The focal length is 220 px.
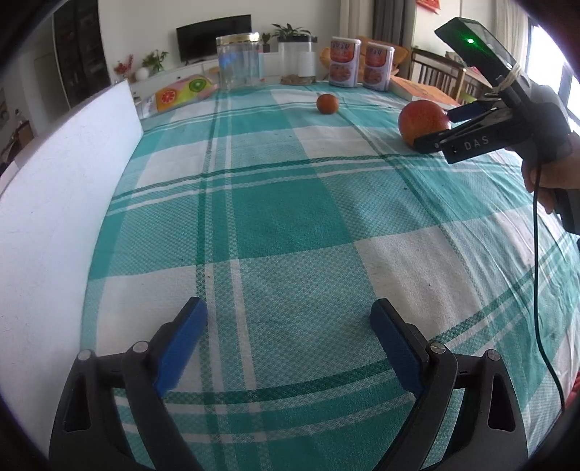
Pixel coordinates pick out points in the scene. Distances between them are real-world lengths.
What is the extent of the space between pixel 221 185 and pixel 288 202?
0.060 meters

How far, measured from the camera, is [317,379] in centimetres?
9.3

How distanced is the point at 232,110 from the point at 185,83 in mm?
156

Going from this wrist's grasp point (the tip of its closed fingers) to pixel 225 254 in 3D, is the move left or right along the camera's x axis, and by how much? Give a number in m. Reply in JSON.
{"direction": "left", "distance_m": 0.038}

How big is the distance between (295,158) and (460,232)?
0.164 metres

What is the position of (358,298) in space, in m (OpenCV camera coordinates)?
(0.040, 0.033, 0.118)

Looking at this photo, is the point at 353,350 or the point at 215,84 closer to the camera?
the point at 353,350

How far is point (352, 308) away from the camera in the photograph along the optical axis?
0.115 meters

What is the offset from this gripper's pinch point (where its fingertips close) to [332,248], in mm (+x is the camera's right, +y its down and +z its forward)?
(29, -29, 8)

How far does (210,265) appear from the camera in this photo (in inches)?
5.18

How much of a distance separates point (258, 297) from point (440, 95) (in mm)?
657

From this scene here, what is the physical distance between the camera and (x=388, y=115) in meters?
0.294

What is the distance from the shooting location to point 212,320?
0.111 metres

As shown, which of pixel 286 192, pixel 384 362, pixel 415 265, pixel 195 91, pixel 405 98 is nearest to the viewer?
pixel 384 362

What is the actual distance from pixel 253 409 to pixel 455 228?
19.2 centimetres

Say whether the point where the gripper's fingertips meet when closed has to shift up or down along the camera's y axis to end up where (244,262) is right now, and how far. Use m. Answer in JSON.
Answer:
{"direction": "up", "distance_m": 0.021}

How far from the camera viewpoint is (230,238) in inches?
5.68

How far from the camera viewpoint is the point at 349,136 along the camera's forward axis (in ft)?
0.770

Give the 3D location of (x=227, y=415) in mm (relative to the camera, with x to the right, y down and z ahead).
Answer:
(-29, 84, 80)

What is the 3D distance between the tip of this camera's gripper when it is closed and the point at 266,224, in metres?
0.052

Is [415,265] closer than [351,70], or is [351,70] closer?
[415,265]

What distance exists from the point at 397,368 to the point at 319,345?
0.042m

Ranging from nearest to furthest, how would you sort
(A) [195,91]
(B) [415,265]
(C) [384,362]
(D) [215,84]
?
(C) [384,362] < (B) [415,265] < (A) [195,91] < (D) [215,84]

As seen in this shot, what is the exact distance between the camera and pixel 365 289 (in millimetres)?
121

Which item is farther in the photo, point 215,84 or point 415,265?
point 215,84

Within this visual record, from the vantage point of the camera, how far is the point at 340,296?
0.392ft

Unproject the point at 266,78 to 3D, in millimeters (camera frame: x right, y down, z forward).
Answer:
(-45, -346, 389)
